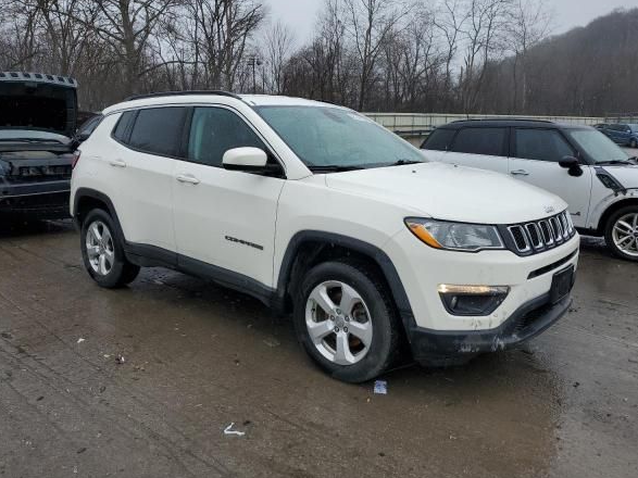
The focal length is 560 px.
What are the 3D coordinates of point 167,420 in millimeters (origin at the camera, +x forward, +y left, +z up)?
(3155, 846, -1020)

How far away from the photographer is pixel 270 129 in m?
3.95

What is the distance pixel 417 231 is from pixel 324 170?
3.10 ft

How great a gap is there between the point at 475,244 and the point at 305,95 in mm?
36903

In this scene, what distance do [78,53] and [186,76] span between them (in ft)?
23.0

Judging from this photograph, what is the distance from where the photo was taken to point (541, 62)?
73.3m

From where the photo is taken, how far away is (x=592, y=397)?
137 inches

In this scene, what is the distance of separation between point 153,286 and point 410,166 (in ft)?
9.84

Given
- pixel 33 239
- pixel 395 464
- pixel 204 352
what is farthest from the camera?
pixel 33 239

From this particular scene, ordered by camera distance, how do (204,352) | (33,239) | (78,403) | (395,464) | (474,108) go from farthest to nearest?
(474,108) → (33,239) → (204,352) → (78,403) → (395,464)

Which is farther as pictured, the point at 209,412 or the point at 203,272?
the point at 203,272

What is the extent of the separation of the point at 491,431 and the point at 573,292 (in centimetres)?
307

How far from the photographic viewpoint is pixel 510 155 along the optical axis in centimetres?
777

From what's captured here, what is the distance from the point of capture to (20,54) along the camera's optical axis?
31.2 metres

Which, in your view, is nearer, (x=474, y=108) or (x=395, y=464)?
(x=395, y=464)

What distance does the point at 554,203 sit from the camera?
148 inches

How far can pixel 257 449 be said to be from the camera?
114 inches

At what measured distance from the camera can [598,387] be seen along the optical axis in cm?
360

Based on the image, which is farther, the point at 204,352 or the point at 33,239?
the point at 33,239

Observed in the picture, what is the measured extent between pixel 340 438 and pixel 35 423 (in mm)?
1689

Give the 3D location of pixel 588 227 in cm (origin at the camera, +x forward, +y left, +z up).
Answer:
(715, -347, 15)

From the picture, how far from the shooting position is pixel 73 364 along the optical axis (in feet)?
12.7

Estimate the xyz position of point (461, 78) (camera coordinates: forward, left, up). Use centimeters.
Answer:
(5728, -1470, 1655)
